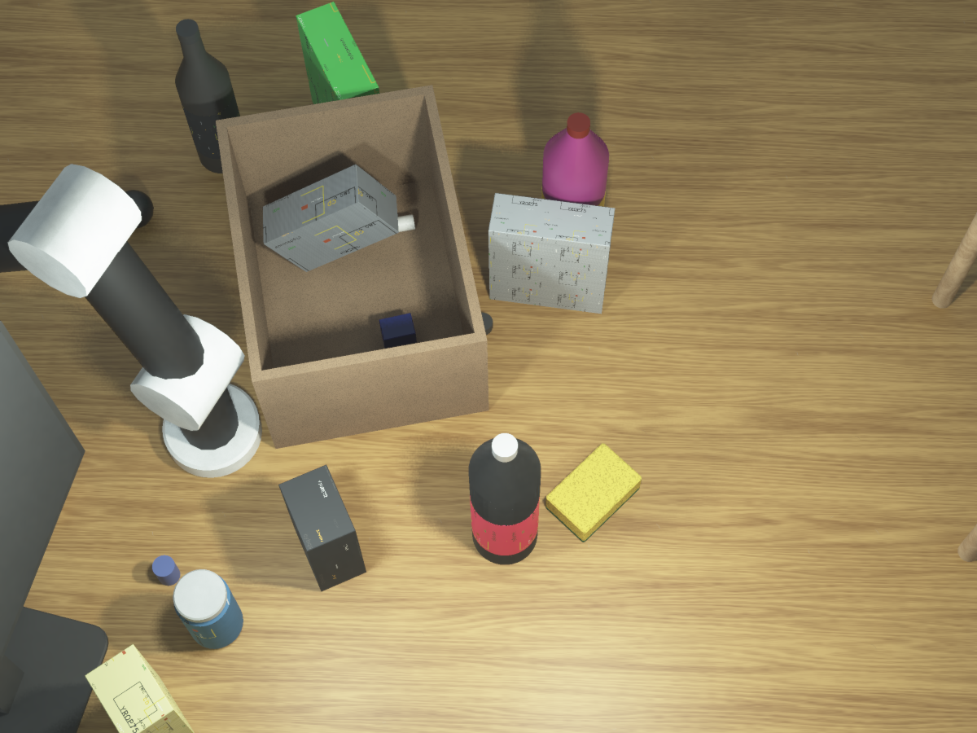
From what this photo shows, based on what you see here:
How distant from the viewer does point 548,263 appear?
2.109m

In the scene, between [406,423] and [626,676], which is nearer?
[626,676]

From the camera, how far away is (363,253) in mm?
2262

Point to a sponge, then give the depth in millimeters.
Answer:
[593,492], 2059 millimeters

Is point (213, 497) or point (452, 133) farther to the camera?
point (452, 133)

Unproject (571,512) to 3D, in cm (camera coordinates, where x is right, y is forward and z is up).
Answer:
(11.1, 204.7, -19.4)

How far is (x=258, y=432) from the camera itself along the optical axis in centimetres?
211.3

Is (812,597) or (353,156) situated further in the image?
(353,156)

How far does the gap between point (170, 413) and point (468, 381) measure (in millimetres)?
391

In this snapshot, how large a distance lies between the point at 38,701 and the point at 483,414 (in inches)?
27.42

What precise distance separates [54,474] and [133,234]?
49.3 cm

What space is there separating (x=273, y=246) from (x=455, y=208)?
297 millimetres

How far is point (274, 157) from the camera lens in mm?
2186

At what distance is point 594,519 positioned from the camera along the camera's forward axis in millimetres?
2043

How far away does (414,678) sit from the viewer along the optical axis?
6.543 feet

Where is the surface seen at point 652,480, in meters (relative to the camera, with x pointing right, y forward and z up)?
(0.224, 2.108, -0.156)

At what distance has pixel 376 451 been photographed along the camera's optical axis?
2.131 metres

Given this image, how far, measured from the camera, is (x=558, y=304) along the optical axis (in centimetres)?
221.1

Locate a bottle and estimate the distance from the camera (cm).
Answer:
[505, 499], 184.4 cm
